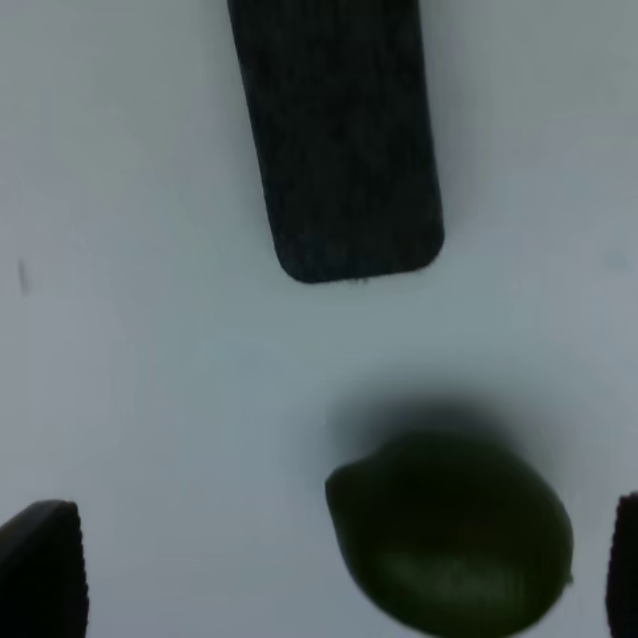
1. vertical offset, wrist-cam image, gripper line to the basketed black eraser block at 332,67
I need it in cm. Format: JSON Count down as positive.
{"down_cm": -5.3}
2. With 20 cm more along my pointing direction, would I still be short of the basketed black eraser block at 332,67? Format: JSON
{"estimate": false}
